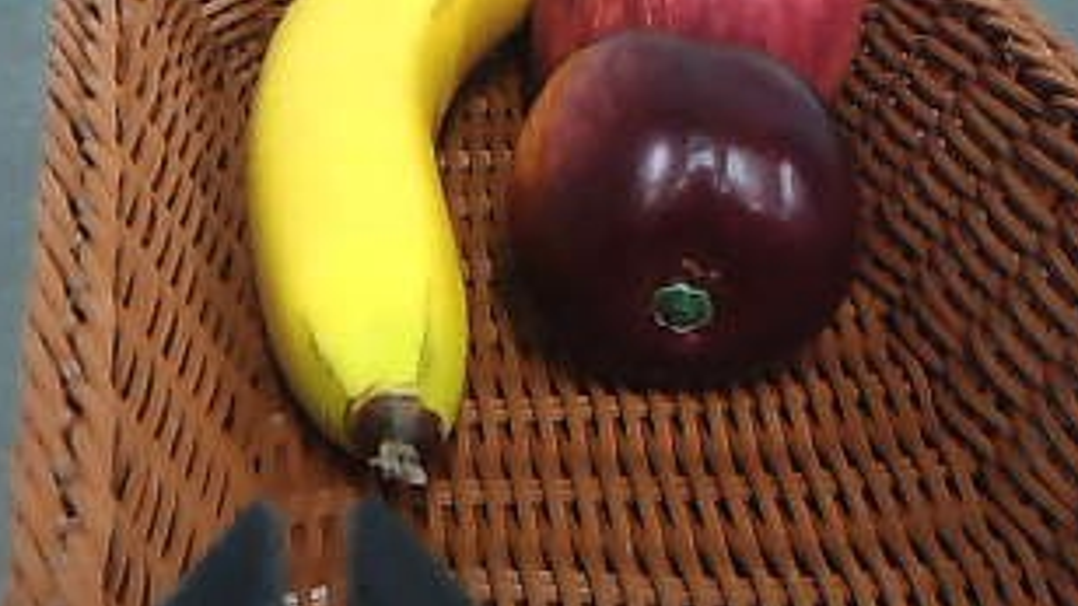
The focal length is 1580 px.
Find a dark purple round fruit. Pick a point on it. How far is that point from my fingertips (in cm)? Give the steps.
Where the fingertips would meet: pixel (329, 547), depth ≈ 12.3 cm
Dark purple round fruit: pixel (684, 190), depth ≈ 27.6 cm
Forward = object depth − fingertip depth = 27.6 − 12.3 = 15.3 cm
Right of the fingertips ≈ 6.3 cm
Down from the fingertips ≈ -2.5 cm
Distance = √(forward² + right² + down²) = √(15.3² + 6.3² + (-2.5)²) = 16.7 cm
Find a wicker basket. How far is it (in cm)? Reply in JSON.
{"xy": [1009, 600], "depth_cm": 26.0}
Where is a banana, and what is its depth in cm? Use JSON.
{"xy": [372, 50], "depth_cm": 32.9}
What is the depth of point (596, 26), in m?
0.33
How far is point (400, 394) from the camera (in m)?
0.25
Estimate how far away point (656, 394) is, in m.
0.30
